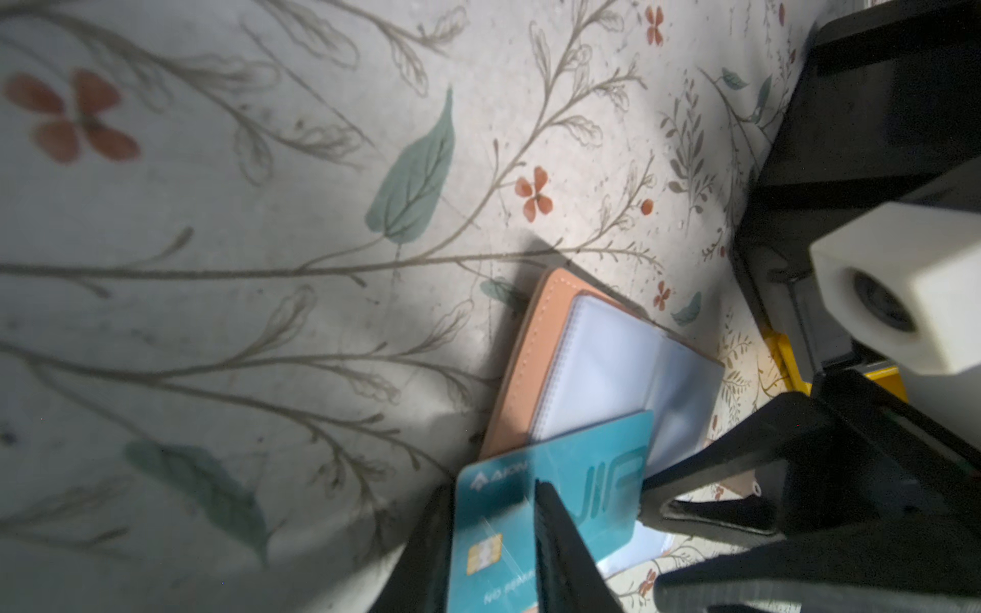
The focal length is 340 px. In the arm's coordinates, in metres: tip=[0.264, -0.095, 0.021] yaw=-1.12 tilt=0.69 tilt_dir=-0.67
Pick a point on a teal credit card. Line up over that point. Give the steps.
Teal credit card: at (585, 466)
Where the gripper would land: (489, 500)
Error right in the image ≈ 0.041 m
Error up in the image ≈ -0.005 m (as if seen from straight overhead; perspective puts the point's pixel above the landing spot)
Image right, in the arm's axes = (cos(yaw), sin(yaw)) = (cos(-1.12), sin(-1.12)) = (0.436, -0.900)
Image up, in the arm's axes = (-sin(yaw), cos(yaw)) = (0.900, 0.436)
Move = error right * image right + error up * image up = 0.041 * (0.436, -0.900) + (-0.005) * (0.900, 0.436) = (0.013, -0.039) m
New position = tip + move = (0.264, -0.095) + (0.013, -0.039) = (0.277, -0.134) m
Length of the move = sqrt(0.013^2 + (-0.039)^2) = 0.041 m
Lined up before moving (within 0.02 m)? 0.041 >= 0.02, so no
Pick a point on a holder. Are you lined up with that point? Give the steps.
Holder: at (530, 362)
Where the gripper would land: (489, 500)
Error right in the image ≈ 0.016 m
Error up in the image ≈ 0.035 m
Image right, in the arm's axes = (cos(yaw), sin(yaw)) = (cos(-1.12), sin(-1.12)) = (0.436, -0.900)
Image up, in the arm's axes = (-sin(yaw), cos(yaw)) = (0.900, 0.436)
Move = error right * image right + error up * image up = 0.016 * (0.436, -0.900) + 0.035 * (0.900, 0.436) = (0.038, 0.001) m
New position = tip + move = (0.264, -0.095) + (0.038, 0.001) = (0.302, -0.094) m
Length of the move = sqrt(0.038^2 + 0.001^2) = 0.038 m
Lined up (within 0.02 m)? 0.038 >= 0.02, so no
